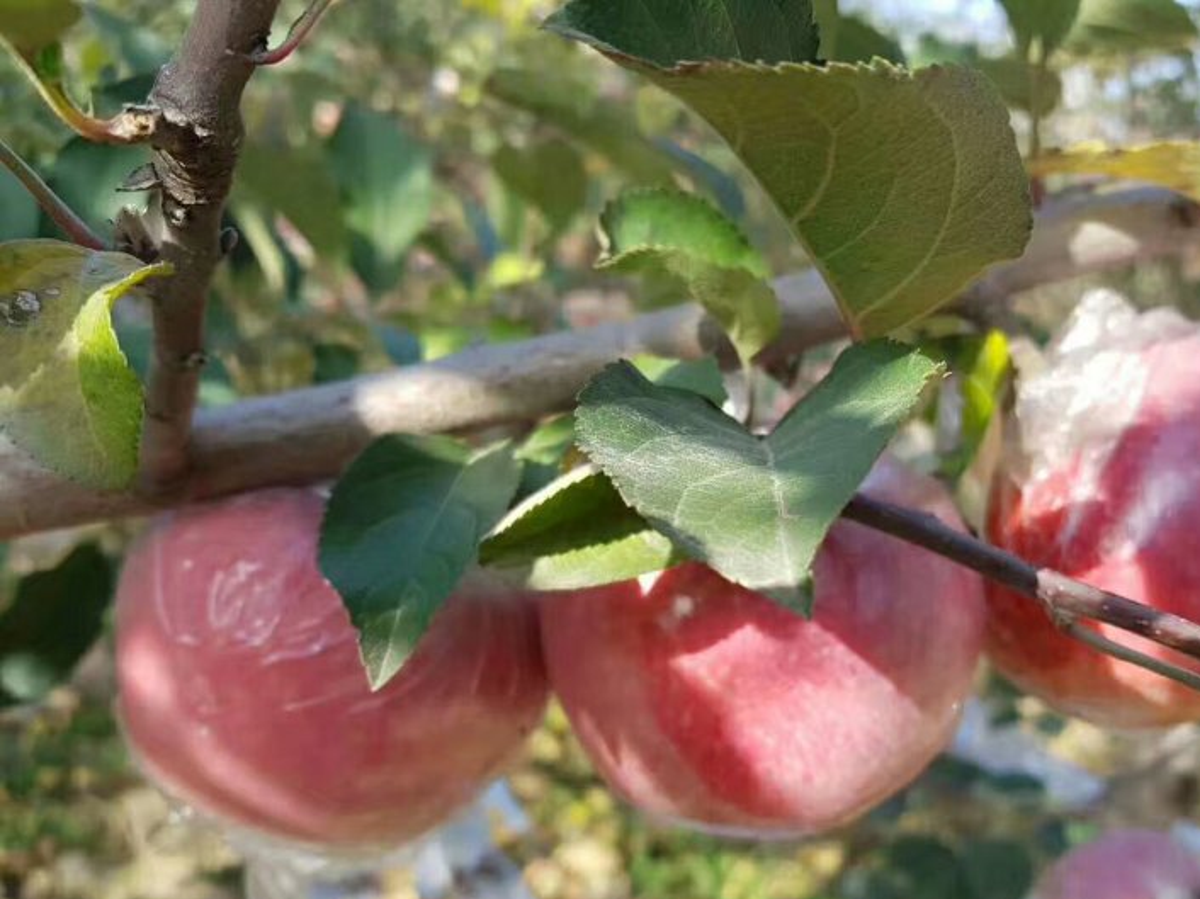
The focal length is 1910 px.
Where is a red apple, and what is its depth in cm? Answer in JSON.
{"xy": [772, 680], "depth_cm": 38.1}
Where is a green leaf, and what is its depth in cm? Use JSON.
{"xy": [747, 469], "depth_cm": 29.2}
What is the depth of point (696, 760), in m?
0.391
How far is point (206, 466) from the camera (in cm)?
41.2
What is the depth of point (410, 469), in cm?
39.2
